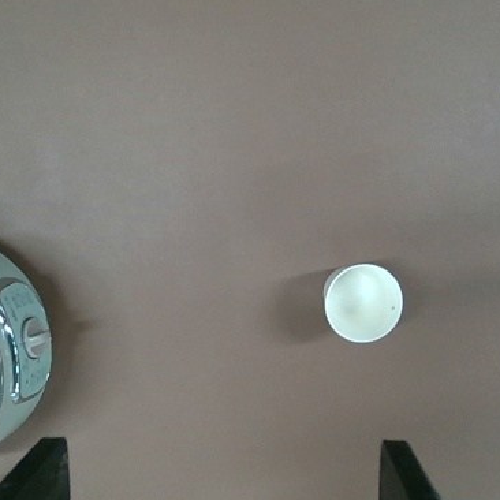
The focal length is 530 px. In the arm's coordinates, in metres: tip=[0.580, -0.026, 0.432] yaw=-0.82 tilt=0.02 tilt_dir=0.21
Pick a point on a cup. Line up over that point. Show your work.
Cup: at (364, 297)
Spot straight below the gripper: (245, 295)
Offset right in the picture ≈ 0.116 m
Offset up in the picture ≈ 0.008 m
Picture right, in the arm's axes = (cos(yaw), sin(yaw)) = (cos(-0.82), sin(-0.82)) = (0.682, -0.731)
Picture up, in the arm's axes = (-sin(yaw), cos(yaw)) = (0.731, 0.682)
Move = offset right × picture right + offset up × picture up = 0.116 × (0.682, -0.731) + 0.008 × (0.731, 0.682) = (0.085, -0.079) m
Goal = tip + move = (0.580, -0.026) + (0.085, -0.079) = (0.665, -0.105) m
Distance to move = √(0.085² + (-0.079)²) = 0.116 m
Lined up to begin with (within 0.02 m)? 0.116 ≥ 0.02, so no
